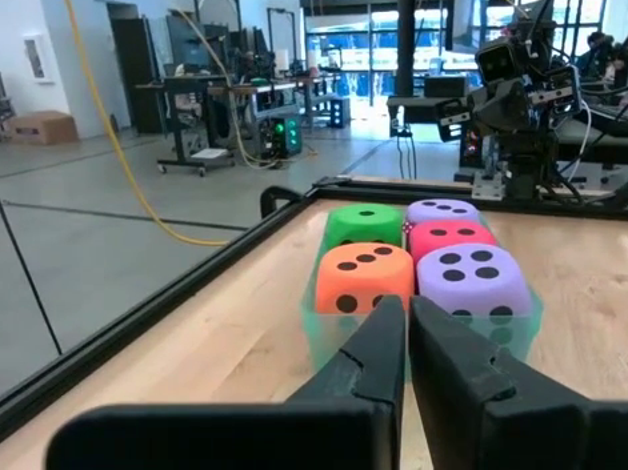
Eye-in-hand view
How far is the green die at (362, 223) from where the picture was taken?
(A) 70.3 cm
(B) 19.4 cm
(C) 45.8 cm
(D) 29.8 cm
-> C
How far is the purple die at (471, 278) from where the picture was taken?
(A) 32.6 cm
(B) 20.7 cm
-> A
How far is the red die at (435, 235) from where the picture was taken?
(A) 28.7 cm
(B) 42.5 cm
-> B
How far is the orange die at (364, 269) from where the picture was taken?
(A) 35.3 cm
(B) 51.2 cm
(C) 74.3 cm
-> A
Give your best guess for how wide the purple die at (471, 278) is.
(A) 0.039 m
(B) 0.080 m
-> B
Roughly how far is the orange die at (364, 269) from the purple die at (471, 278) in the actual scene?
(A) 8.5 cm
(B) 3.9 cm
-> A
